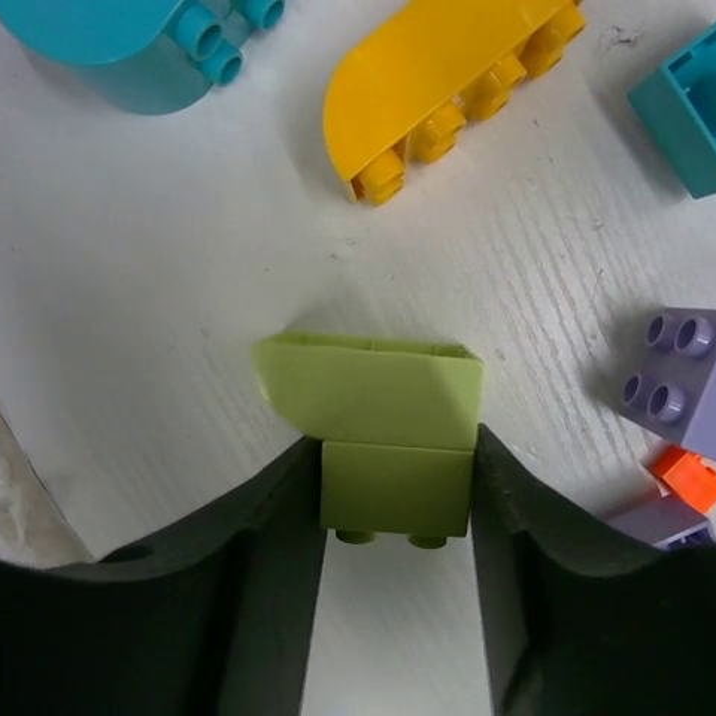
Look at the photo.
- Which direction, as seen by the camera, would carry the purple lego block near (713,384) away from the lime green block near (346,388) rather than toward it: right or left?
a. left b. right
- b
- Would a gripper moving from the lime green block near (346,388) to the purple lego block near (713,384) need to go leftward in the frame?
a. yes b. no
- b
